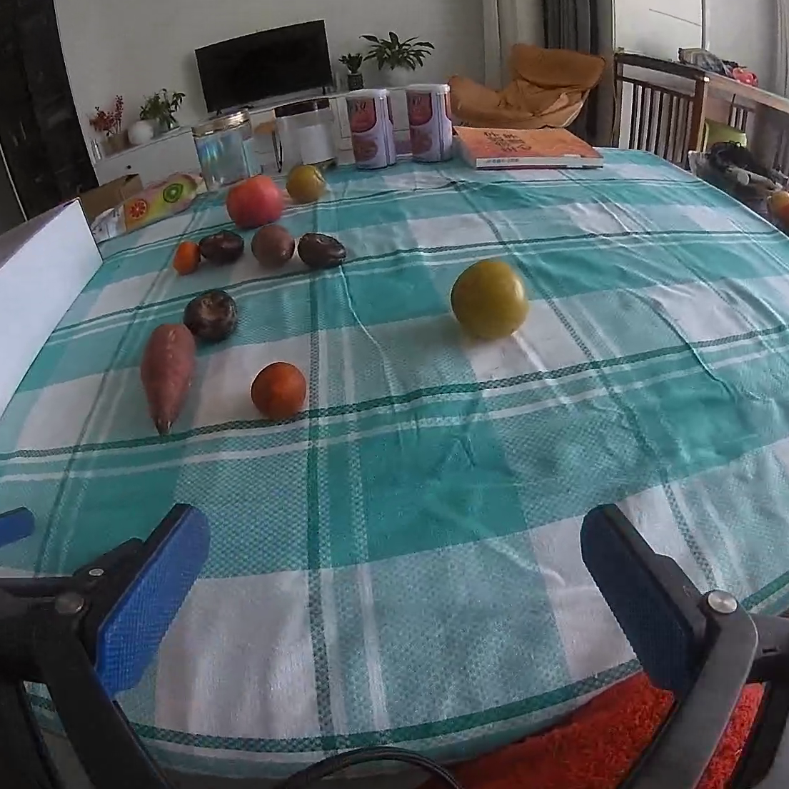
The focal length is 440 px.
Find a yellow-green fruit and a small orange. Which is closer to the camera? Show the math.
Yellow-green fruit: pixel (487, 300), depth ≈ 26.3 cm
Small orange: pixel (280, 387), depth ≈ 23.7 cm
Comparison: 23.7 < 26.3
Closer: small orange
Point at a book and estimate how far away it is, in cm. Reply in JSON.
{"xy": [487, 148], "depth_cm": 55.6}
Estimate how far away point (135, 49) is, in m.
1.927
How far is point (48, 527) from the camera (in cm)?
20.0
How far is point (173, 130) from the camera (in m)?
2.343
